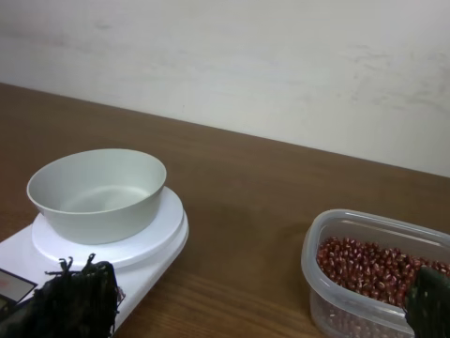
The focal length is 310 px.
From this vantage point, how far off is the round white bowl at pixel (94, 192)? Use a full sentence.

The distance from the camera to the round white bowl is 34 cm.

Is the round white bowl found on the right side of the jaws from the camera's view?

Nope.

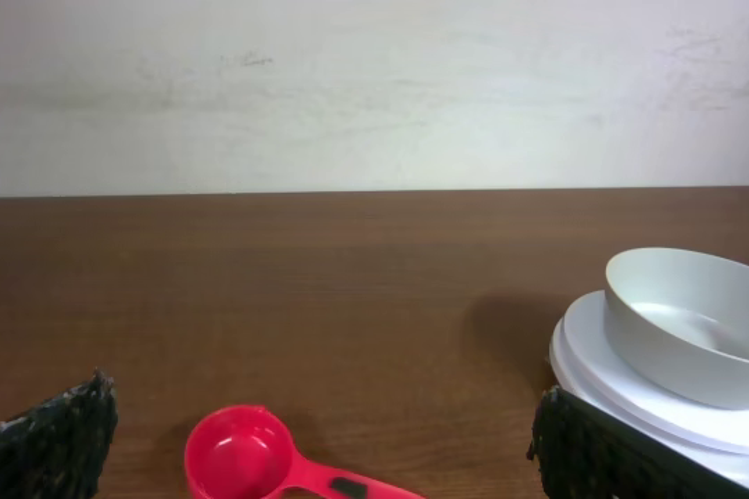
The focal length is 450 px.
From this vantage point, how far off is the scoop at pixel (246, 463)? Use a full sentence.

The distance from the camera to the scoop at pixel (246, 463) is 26 cm.

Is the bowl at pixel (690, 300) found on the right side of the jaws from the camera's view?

Yep.

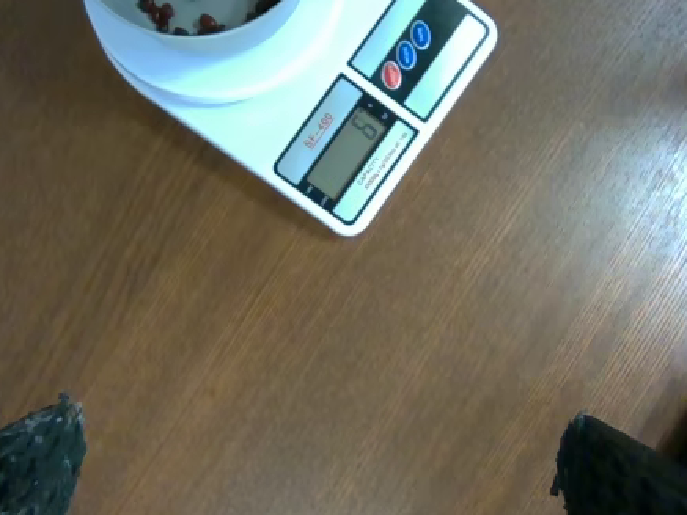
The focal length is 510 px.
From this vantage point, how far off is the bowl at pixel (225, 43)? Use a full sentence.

The distance from the camera to the bowl is 25 cm.

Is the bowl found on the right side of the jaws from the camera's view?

Nope.

